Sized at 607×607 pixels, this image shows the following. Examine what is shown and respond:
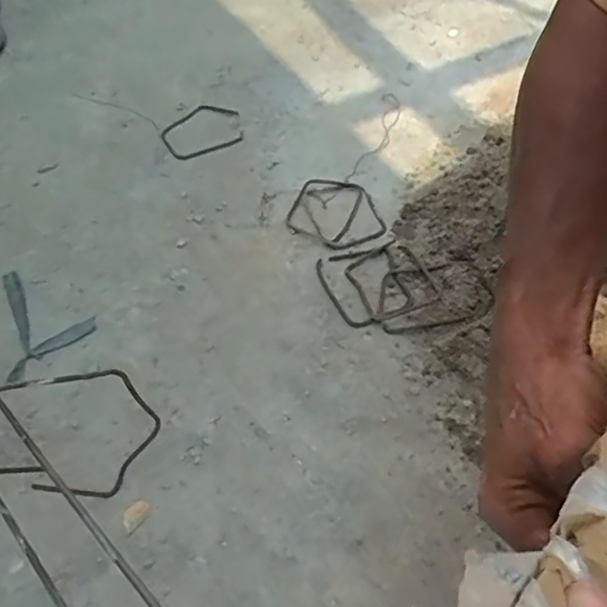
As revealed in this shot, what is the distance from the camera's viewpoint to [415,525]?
20.20 inches

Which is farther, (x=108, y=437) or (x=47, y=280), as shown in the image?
(x=47, y=280)

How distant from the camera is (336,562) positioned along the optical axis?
496mm

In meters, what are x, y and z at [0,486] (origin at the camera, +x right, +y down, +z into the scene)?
(-0.264, 0.160, 0.558)

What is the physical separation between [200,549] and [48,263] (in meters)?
0.385

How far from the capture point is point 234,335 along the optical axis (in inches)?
25.78

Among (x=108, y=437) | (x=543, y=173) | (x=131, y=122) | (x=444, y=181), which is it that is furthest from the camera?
(x=131, y=122)

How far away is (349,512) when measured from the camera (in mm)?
523

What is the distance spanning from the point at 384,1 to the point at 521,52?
0.958ft

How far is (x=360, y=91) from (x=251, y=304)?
43.1 centimetres

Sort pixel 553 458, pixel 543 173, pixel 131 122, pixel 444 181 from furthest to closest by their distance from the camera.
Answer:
pixel 131 122 > pixel 444 181 > pixel 543 173 > pixel 553 458

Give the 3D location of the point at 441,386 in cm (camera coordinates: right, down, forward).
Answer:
(12.9, 7.8, 59.9)

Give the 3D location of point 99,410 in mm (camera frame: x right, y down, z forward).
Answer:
(-191, 100, 600)

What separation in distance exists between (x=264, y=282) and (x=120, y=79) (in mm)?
515

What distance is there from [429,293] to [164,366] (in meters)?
0.279

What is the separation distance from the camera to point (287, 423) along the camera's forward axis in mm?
581

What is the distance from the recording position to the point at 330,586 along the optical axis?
0.484 metres

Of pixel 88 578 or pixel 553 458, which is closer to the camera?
pixel 553 458

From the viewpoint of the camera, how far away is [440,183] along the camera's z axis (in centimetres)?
76.6

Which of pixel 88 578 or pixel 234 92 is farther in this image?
pixel 234 92

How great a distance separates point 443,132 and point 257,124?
25.7 cm

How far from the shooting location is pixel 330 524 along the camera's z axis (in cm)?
51.7

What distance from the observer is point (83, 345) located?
65.3 cm
